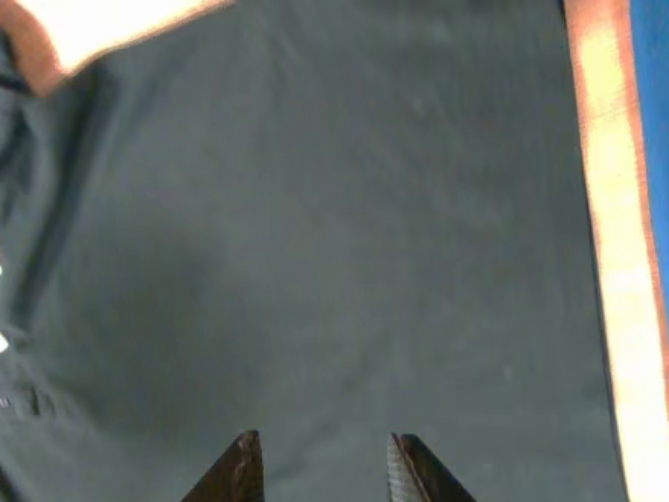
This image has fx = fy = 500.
Quick one: lateral offset from the jaws to the black fabric shirt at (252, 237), in cm? Answer in JSON. Positive means left. Answer: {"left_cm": 5.5}
i need the depth for the black fabric shirt
Use cm. Answer in JSON. Answer: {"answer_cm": 31.2}
